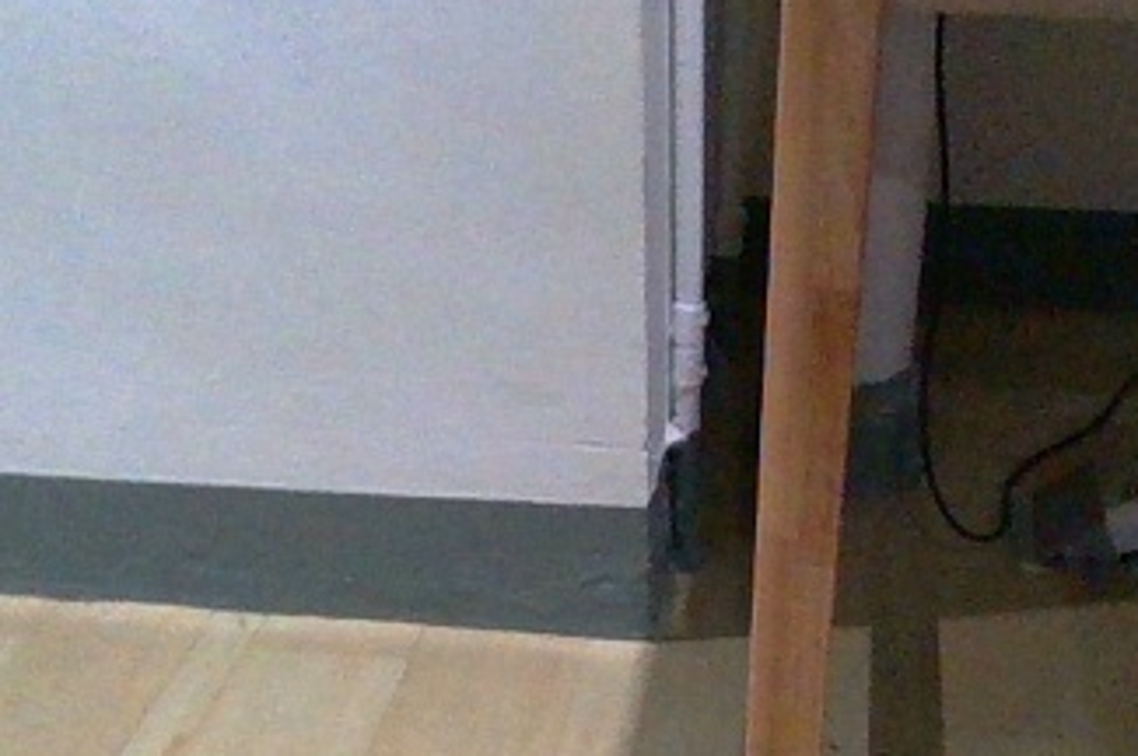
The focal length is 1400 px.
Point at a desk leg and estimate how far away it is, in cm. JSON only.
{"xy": [803, 547], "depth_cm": 61.8}
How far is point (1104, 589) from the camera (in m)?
1.097
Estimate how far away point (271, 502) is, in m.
0.949
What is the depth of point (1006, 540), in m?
1.160
